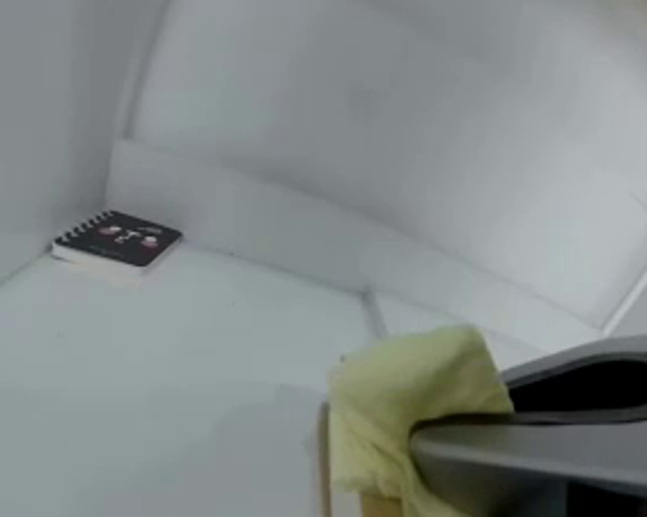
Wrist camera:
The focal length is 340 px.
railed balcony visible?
no
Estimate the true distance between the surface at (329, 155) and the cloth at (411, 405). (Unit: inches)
12.5 inches
